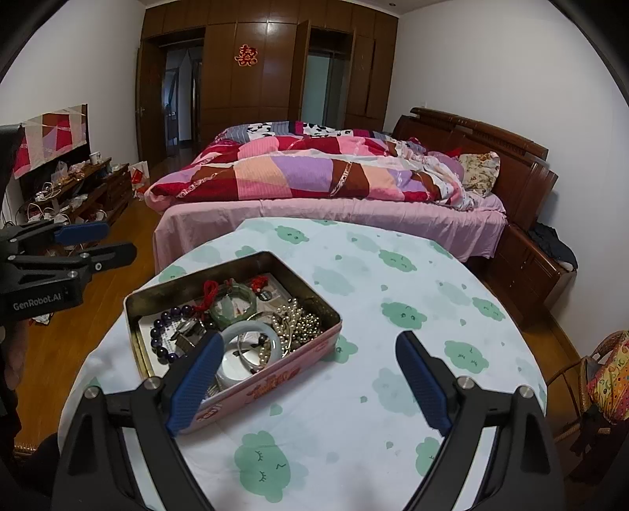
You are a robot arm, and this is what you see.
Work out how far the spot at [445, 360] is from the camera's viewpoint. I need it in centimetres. The depth is 24.9 centimetres.
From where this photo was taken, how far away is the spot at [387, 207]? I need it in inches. That's 39.6 inches.
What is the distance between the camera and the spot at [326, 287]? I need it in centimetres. Around 34.0 centimetres.
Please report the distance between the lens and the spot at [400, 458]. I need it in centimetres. Depth: 15.9 centimetres.
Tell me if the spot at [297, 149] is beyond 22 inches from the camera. yes
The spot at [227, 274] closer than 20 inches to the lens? yes
